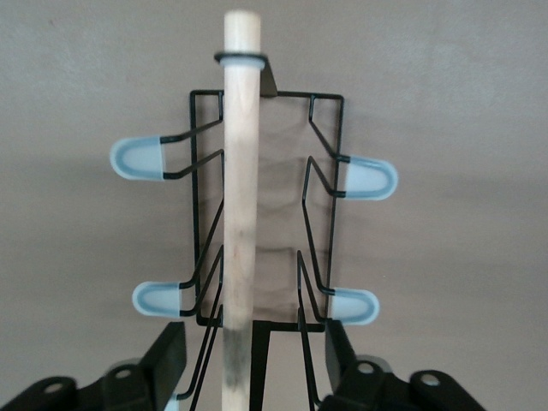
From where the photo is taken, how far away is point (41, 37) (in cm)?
27.6

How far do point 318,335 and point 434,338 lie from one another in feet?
0.39

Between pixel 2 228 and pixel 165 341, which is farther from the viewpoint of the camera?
pixel 2 228

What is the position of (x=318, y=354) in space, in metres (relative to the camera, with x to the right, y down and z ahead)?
(0.044, 0.152, 0.348)

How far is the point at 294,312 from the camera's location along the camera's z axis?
1.106ft

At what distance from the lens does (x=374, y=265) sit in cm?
32.1

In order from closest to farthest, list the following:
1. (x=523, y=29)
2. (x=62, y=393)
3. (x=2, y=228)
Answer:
(x=62, y=393) < (x=523, y=29) < (x=2, y=228)

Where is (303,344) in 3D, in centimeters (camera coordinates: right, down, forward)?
(2.8, 14.1, 34.4)

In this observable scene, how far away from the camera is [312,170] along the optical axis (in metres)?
0.30

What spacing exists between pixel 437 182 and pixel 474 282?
0.11 metres

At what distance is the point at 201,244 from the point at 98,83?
0.17 m

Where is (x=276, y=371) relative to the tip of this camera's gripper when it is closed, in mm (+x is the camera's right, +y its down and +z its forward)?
(11, 113, 192)

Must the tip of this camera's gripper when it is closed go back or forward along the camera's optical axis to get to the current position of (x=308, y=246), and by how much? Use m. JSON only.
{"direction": "forward", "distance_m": 0.153}

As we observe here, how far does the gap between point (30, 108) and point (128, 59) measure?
101mm

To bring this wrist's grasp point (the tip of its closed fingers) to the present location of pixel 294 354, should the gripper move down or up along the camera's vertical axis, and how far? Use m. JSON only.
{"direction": "down", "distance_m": 0.091}

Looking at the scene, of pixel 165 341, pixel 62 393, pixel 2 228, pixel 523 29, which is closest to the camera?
pixel 62 393

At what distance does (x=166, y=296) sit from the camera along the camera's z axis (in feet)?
0.56

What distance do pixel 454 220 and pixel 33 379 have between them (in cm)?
47.6

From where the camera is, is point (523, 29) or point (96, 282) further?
point (96, 282)

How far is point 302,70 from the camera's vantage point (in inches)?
10.90

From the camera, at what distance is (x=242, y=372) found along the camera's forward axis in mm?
153

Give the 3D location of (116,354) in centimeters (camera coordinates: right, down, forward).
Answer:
(-17.4, 15.7, 35.7)

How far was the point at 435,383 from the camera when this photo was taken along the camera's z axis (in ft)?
0.33

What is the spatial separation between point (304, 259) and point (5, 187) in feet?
0.96

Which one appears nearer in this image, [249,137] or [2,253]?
[249,137]

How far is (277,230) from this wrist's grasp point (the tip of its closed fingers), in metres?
0.16

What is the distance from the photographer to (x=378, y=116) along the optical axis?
285mm
